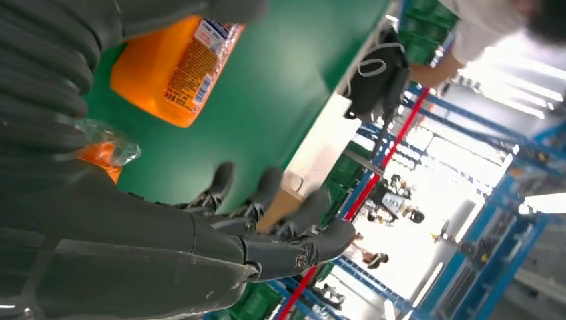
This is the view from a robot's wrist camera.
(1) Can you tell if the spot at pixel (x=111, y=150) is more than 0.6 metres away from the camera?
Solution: No
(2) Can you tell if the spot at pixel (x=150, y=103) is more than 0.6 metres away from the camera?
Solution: No
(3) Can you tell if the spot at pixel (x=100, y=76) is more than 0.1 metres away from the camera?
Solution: Yes
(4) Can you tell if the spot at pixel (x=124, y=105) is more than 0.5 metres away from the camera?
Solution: No
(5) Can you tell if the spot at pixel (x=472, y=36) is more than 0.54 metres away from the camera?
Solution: Yes
